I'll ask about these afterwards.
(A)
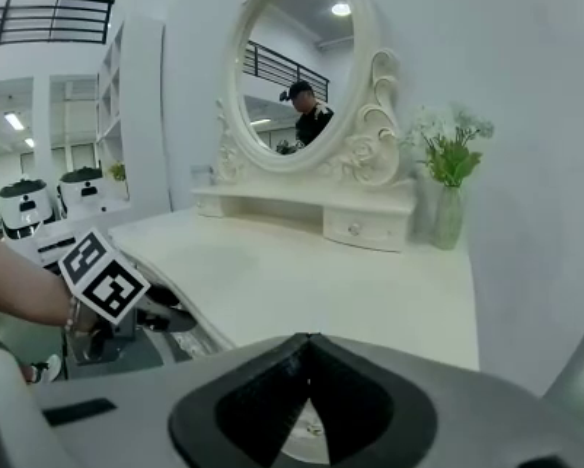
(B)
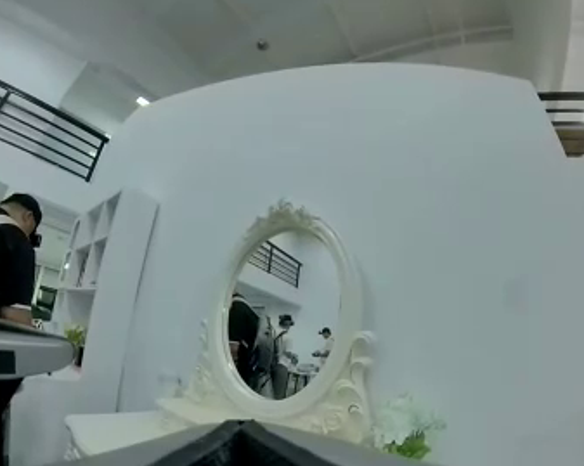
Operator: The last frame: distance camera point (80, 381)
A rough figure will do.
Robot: 90 cm or so.
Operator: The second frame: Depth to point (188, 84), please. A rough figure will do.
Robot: It's roughly 477 cm from the lens.
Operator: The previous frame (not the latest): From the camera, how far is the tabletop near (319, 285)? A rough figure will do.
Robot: The tabletop near (319, 285) sits about 31 cm away.
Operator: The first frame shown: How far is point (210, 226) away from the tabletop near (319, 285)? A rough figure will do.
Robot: 43 cm
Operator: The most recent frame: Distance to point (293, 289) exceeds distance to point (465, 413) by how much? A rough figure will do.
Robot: Point (293, 289) is farther by 36 cm.
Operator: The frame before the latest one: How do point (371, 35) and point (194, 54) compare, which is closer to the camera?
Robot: point (371, 35)
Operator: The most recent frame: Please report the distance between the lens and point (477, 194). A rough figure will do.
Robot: Close to 69 cm.
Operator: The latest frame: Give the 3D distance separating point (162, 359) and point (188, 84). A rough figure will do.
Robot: Estimated: 538 cm.
